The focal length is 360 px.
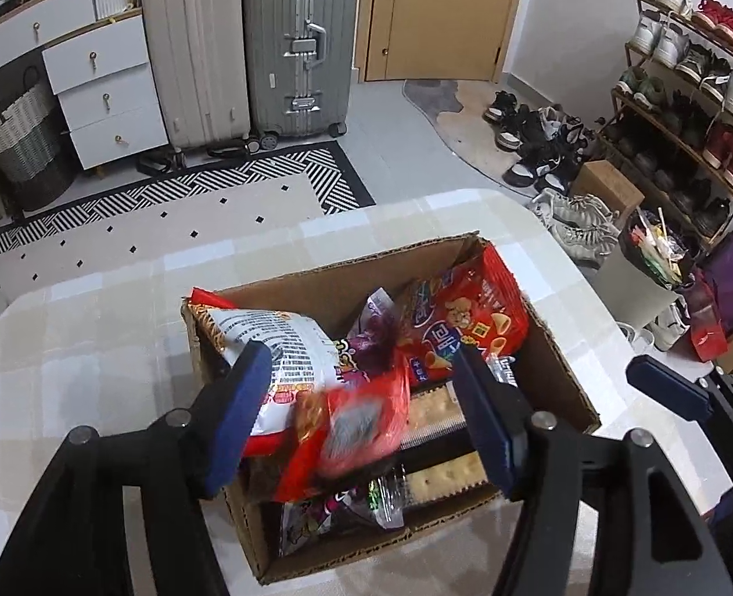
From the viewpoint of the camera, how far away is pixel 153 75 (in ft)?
3.245

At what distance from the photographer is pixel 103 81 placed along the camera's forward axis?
0.888 m

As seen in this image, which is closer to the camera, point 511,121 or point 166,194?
point 166,194

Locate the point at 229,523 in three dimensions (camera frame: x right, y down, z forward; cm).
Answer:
(-11.4, 19.7, 24.5)

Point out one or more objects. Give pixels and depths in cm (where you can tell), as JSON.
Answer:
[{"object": "white-and-red bag", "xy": [279, 344]}, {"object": "cardboard box", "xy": [557, 362], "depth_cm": 24.1}, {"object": "red snack packet", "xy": [354, 414]}, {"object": "checked tablecloth", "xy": [81, 344], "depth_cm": 30.8}]

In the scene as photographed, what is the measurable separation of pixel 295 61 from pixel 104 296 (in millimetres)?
1241

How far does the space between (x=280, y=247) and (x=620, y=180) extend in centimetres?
173.5

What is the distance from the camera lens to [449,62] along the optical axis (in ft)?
6.680

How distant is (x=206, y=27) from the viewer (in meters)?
0.928

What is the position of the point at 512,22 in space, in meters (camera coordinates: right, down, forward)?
(1.094, -1.968, 1.859)

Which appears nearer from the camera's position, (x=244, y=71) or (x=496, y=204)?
(x=496, y=204)

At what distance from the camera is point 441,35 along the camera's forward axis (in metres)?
1.830

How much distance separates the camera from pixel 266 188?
1.305 meters

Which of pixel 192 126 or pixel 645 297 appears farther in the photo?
pixel 192 126

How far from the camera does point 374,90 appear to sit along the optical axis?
191.9 centimetres

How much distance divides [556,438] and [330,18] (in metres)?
1.484

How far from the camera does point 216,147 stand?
1.390m

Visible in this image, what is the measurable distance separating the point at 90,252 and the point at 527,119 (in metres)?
2.330
